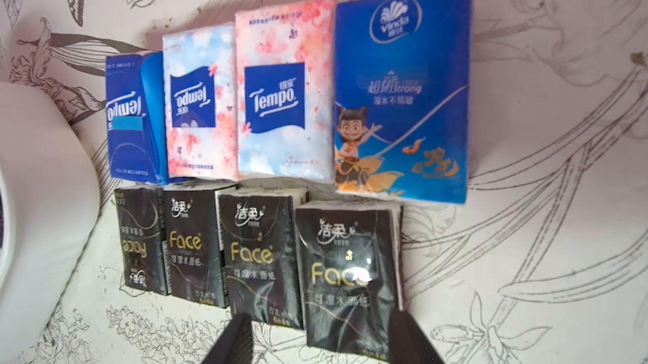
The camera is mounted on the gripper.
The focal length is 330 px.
From the tips of the fingers, how far forward along the approach axis is the black Face packet at (349, 233)? Tell me briefly.

I'd say 0.05 metres.

